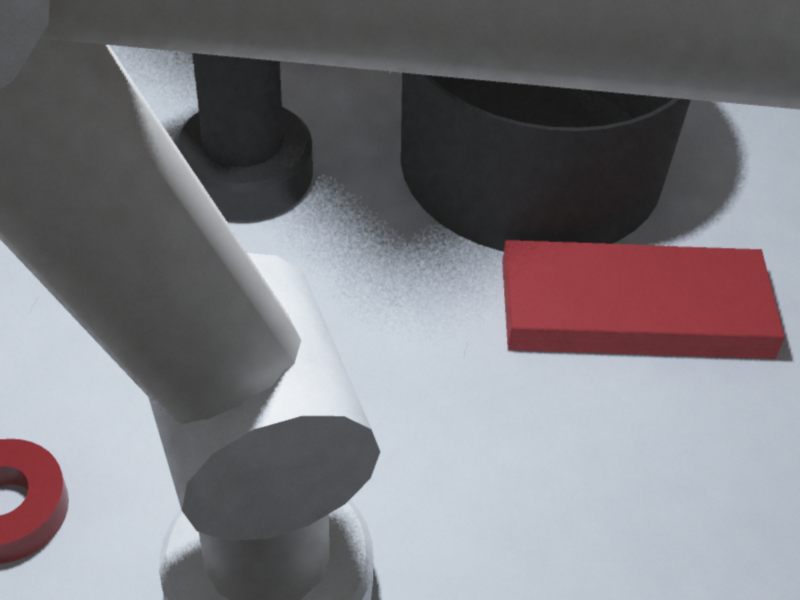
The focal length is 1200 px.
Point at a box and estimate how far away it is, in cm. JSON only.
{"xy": [639, 300], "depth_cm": 76.4}
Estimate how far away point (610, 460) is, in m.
0.709
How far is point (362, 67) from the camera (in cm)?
35.8
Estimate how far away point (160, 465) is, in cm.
69.5
